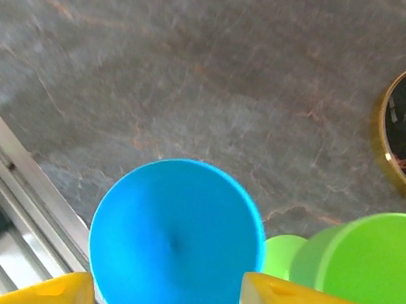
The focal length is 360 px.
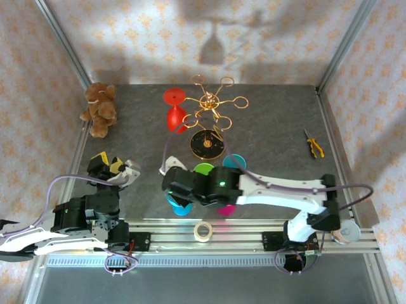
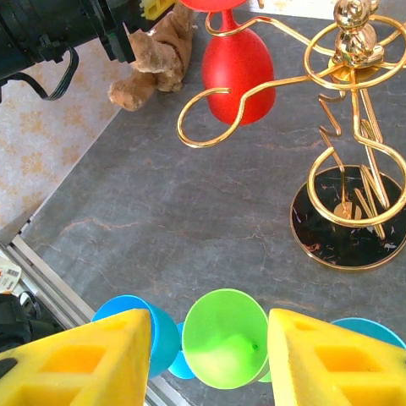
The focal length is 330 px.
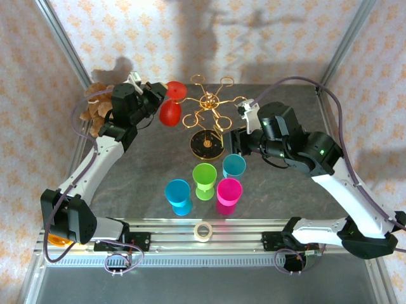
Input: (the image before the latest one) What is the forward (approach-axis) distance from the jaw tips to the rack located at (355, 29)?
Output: ~6.1 in.
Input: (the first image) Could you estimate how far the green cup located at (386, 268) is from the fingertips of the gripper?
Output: ~7.1 in.
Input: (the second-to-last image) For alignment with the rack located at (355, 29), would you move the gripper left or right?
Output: Right.
